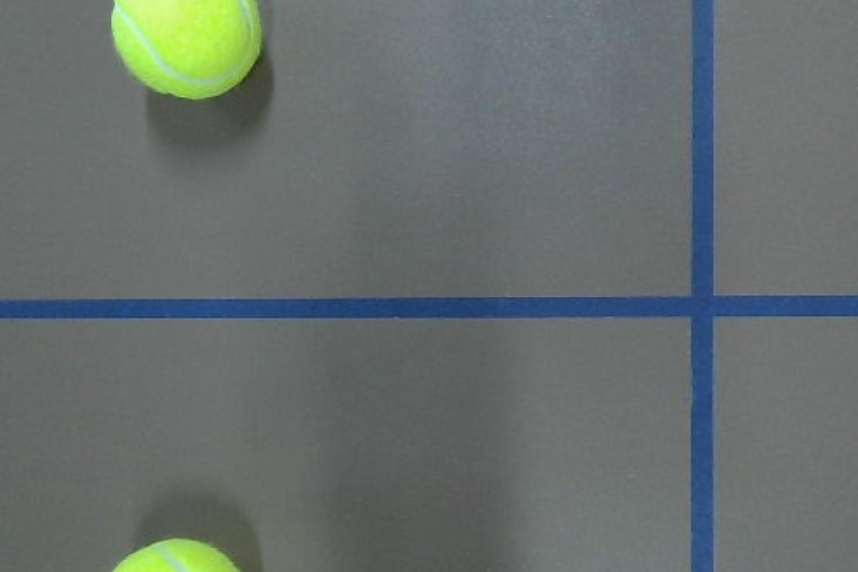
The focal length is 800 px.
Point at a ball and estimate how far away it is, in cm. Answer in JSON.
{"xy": [188, 33], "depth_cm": 36.3}
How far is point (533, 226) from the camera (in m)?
0.398
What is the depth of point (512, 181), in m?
0.400
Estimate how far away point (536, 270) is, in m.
0.397
